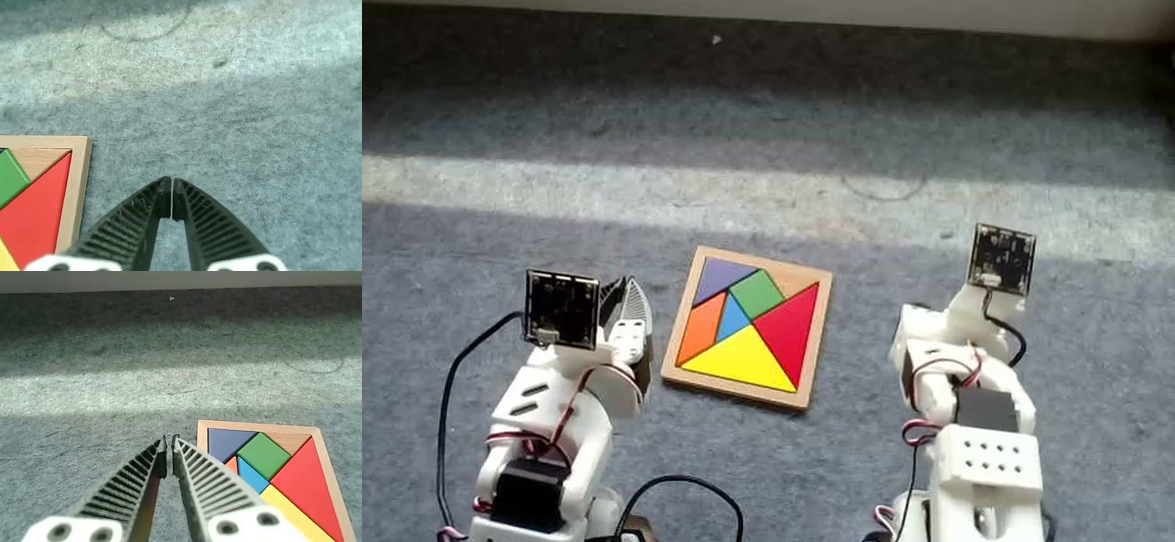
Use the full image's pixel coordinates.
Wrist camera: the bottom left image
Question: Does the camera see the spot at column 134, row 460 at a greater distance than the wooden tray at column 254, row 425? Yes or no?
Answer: No.

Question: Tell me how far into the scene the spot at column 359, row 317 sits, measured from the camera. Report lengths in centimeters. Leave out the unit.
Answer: 39

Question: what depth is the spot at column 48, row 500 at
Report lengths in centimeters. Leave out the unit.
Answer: 20

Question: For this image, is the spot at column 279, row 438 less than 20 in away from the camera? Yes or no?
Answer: Yes.

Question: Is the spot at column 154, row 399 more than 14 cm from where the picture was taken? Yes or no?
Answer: Yes.

